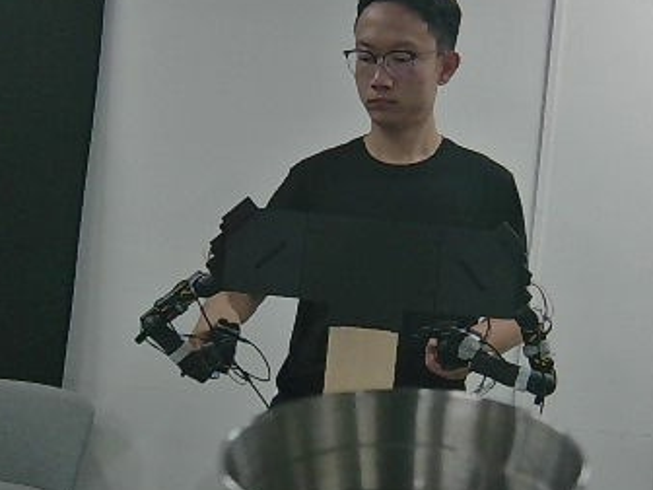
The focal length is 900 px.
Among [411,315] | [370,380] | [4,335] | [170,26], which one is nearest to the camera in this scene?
[370,380]

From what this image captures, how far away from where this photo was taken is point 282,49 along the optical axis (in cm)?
258.6

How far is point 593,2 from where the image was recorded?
8.508ft

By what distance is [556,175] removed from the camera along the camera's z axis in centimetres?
257.0

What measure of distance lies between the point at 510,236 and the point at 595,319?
143.7cm

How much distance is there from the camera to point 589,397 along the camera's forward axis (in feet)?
8.373

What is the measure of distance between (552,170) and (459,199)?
39.39 inches

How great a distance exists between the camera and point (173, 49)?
8.448 ft

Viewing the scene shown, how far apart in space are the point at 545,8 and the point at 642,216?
0.651 m

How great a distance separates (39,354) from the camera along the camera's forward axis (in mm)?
2421

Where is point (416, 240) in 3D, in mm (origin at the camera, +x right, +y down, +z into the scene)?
(123, -6, 1229)

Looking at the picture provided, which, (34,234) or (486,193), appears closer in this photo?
(486,193)

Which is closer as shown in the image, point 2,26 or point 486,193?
point 486,193

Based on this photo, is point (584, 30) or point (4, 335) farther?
point (584, 30)

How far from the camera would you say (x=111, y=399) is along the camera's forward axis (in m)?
2.530

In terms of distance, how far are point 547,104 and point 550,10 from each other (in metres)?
0.267

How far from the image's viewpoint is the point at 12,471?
221.3 centimetres

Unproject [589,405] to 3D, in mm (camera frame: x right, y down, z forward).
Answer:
(748, 456, 2551)

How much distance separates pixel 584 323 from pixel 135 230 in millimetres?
1297

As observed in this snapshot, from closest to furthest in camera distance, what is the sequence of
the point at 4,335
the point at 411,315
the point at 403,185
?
1. the point at 411,315
2. the point at 403,185
3. the point at 4,335

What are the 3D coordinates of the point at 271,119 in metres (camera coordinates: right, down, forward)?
(-0.157, -0.354, 2.580)

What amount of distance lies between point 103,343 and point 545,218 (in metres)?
1.294

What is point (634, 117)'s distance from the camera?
8.476ft
